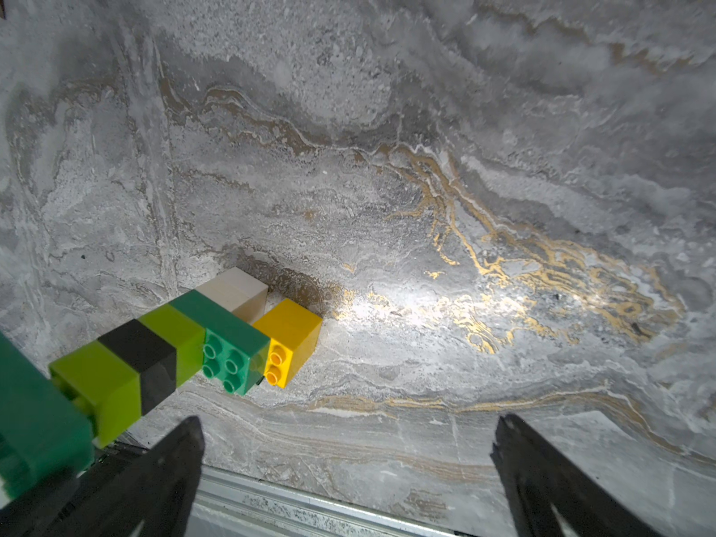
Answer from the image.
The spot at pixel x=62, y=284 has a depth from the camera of 347 mm.
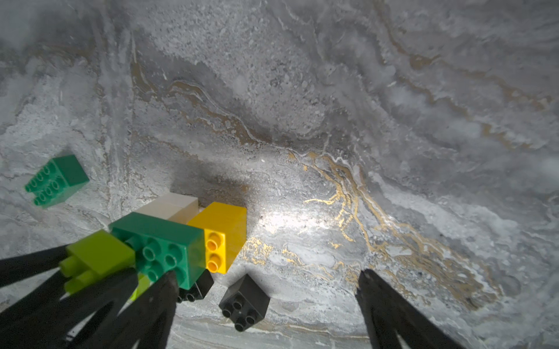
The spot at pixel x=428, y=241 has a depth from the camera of 133 mm.
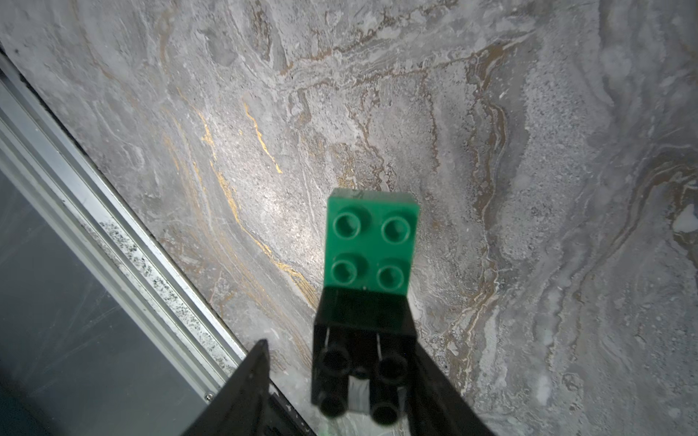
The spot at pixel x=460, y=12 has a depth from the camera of 180 mm.
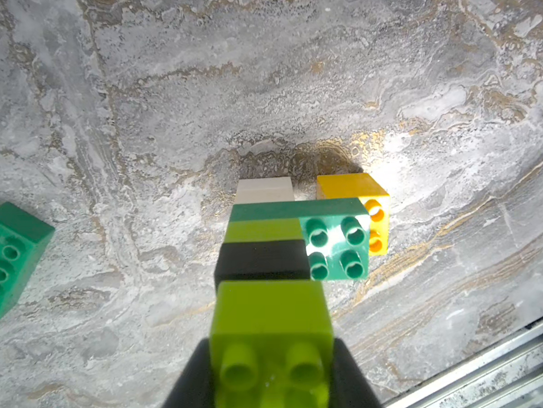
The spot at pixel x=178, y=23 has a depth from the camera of 157 mm.
